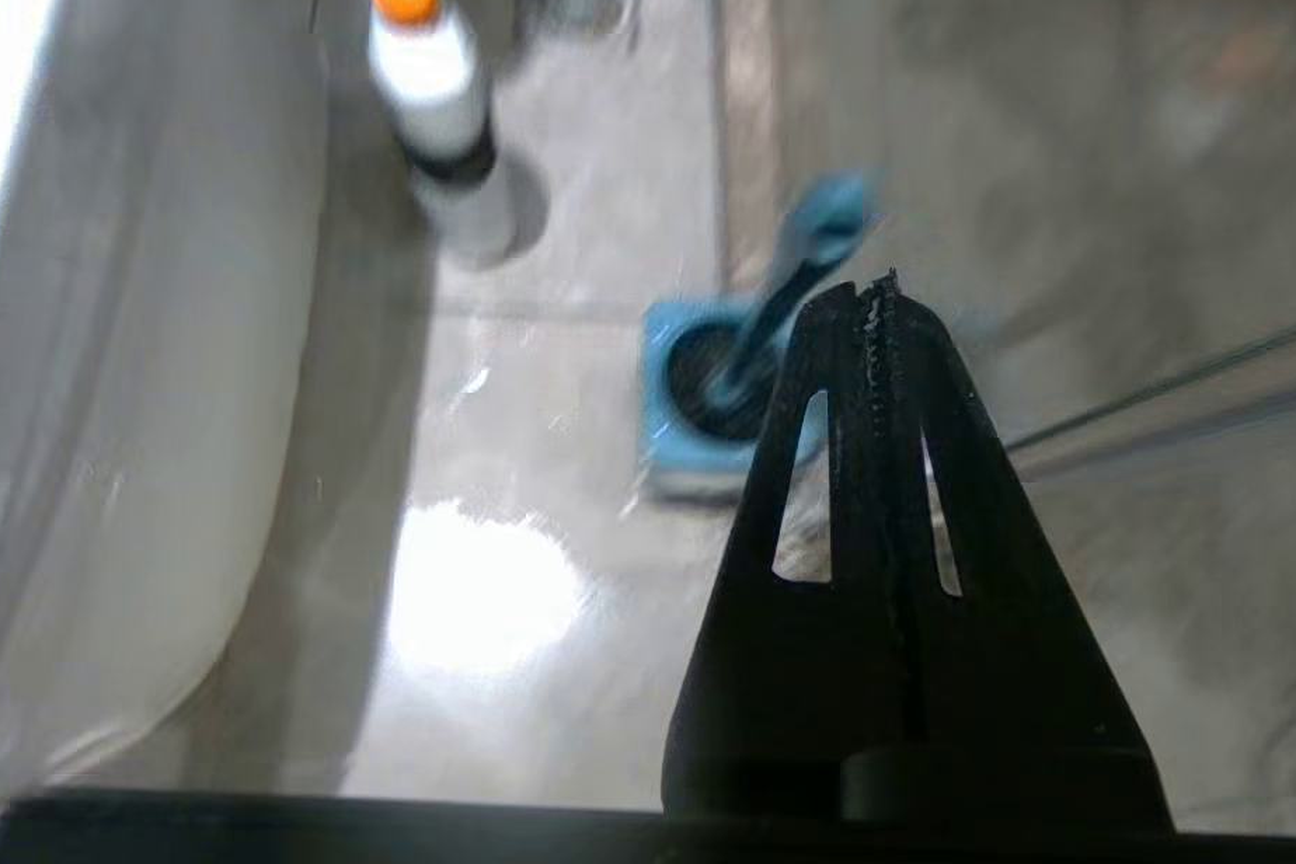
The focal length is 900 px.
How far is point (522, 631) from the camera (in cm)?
60.5
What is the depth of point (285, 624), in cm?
57.4
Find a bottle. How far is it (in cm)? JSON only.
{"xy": [427, 69], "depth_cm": 46.0}
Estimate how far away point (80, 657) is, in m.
0.369
